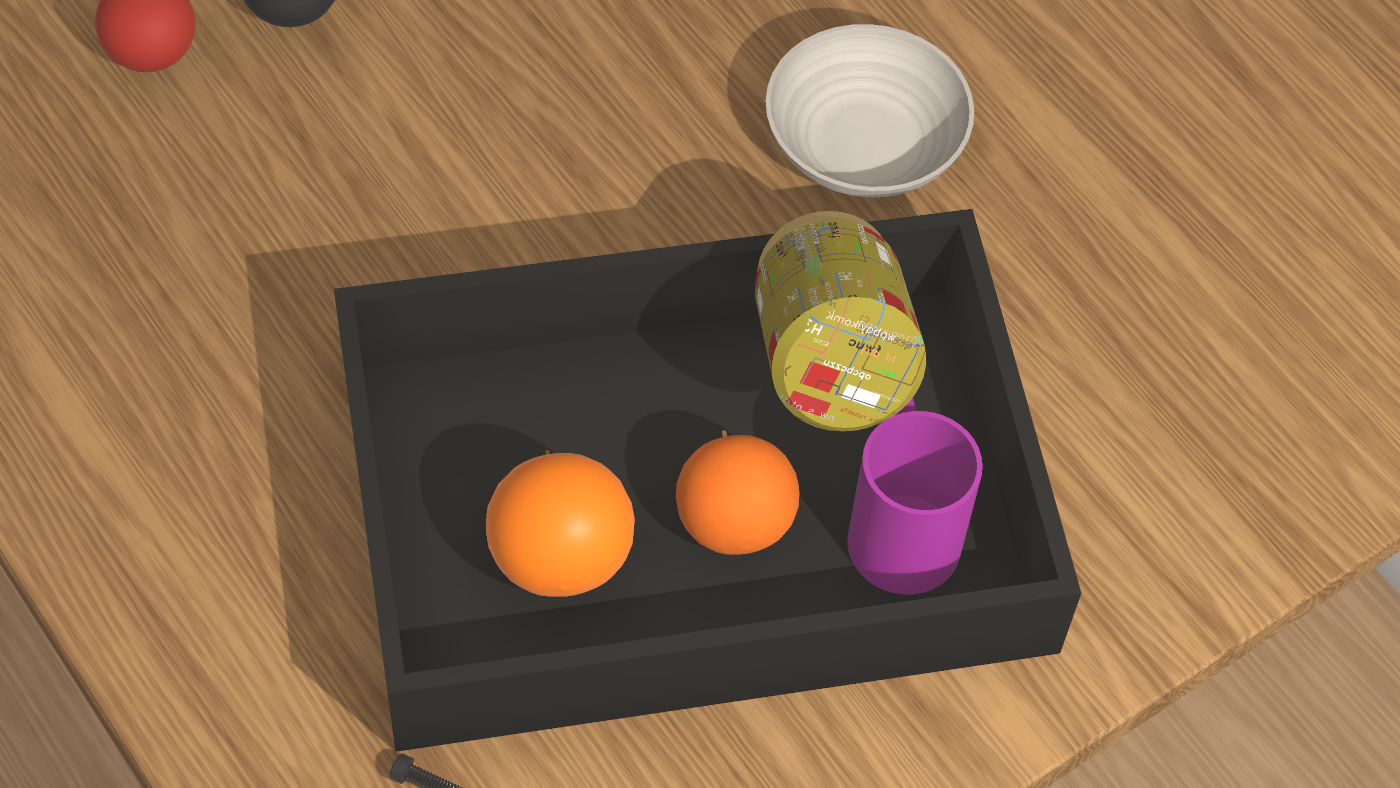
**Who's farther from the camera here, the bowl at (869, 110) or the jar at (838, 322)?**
I'd go with the bowl.

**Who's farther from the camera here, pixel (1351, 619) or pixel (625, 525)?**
I'd go with pixel (1351, 619).

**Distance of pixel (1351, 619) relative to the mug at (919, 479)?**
About 2.8 feet.

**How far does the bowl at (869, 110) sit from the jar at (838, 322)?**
Just about 1.0 feet.

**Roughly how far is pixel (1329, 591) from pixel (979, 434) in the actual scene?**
Roughly 0.7 feet in a straight line.

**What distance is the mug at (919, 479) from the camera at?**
I'd say 5.1 feet.

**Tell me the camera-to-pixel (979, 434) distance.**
5.3 feet.

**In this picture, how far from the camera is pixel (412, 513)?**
It's about 5.1 feet away.

